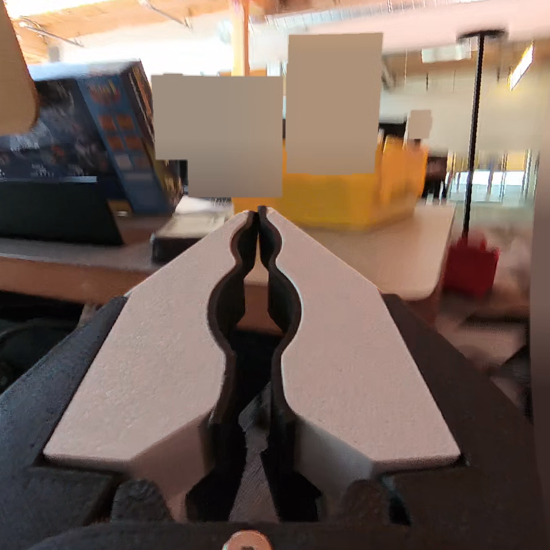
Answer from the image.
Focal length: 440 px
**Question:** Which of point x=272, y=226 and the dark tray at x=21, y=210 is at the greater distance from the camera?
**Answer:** The dark tray at x=21, y=210.

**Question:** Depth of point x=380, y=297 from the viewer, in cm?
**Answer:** 9.6 cm.

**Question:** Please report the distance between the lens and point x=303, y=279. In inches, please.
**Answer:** 4.0 in.

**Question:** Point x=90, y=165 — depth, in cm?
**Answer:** 63.5 cm.

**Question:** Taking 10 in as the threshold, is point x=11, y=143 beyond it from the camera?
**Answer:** Yep.

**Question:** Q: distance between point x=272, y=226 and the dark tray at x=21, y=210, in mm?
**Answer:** 393 mm.

